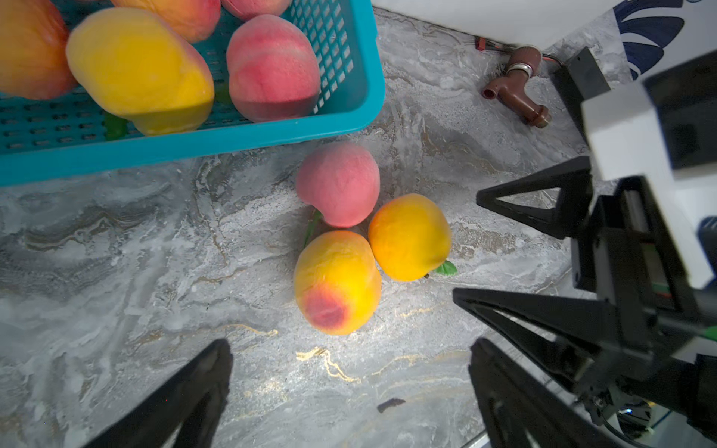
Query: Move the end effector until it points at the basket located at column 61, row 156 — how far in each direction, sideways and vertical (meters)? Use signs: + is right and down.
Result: -0.140, -0.056
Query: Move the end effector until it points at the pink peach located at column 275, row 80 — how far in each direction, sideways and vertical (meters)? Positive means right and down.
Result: -0.059, -0.086
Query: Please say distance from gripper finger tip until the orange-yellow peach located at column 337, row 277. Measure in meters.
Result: 0.099
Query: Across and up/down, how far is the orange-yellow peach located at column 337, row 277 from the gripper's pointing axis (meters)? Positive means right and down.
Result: -0.012, 0.042
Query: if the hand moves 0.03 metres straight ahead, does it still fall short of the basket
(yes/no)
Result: yes
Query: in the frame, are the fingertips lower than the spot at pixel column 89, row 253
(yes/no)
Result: yes
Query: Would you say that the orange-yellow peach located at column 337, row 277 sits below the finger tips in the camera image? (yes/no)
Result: no
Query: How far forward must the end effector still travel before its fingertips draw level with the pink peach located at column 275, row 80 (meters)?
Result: 0.149
